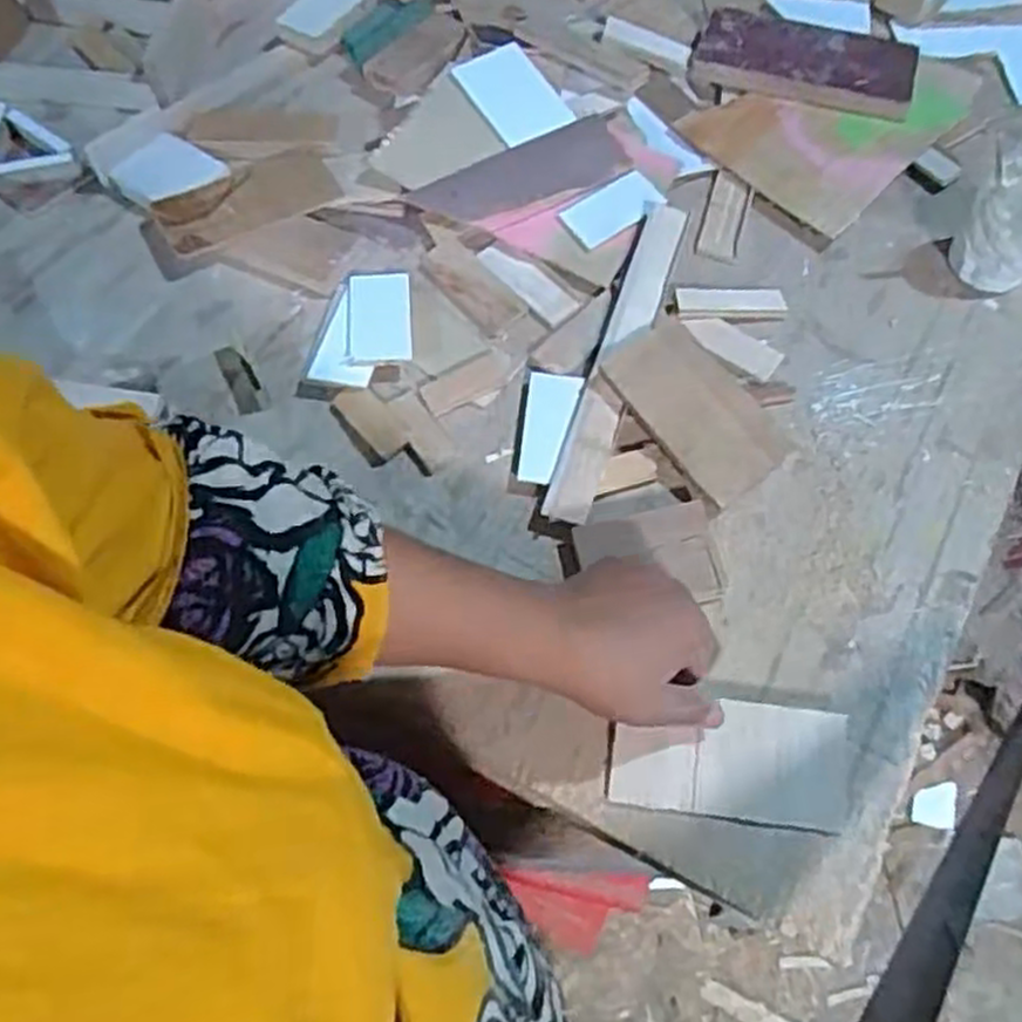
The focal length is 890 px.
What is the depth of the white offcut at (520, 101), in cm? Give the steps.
Opposite edges: (477, 56), (542, 136)
Actual size ≈ 8.7 cm
Size in the image = √((542 - 477)² + (136 - 56)²) = 103 px
Depth = focal length × actual size / size in the image = 890 × 8.7 / 103 = 75.2 cm
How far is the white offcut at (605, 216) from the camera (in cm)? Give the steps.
Opposite edges: (570, 234), (653, 184)
Actual size ≈ 7.8 cm
Size in the image = √((653 - 570)² + (234 - 184)²) = 97 px
Depth = focal length × actual size / size in the image = 890 × 7.8 / 97 = 71.6 cm
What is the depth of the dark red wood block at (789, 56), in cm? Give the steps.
Opposite edges: (694, 40), (915, 79)
Actual size ≈ 20.3 cm
Size in the image = √((915 - 694)² + (79 - 40)²) = 224 px
Depth = focal length × actual size / size in the image = 890 × 20.3 / 224 = 80.7 cm
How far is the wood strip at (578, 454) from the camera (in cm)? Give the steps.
Opposite edges: (601, 390), (552, 523)
Actual size ≈ 9.8 cm
Size in the image = √((601 - 552)² + (523 - 390)²) = 142 px
Depth = focal length × actual size / size in the image = 890 × 9.8 / 142 = 61.4 cm
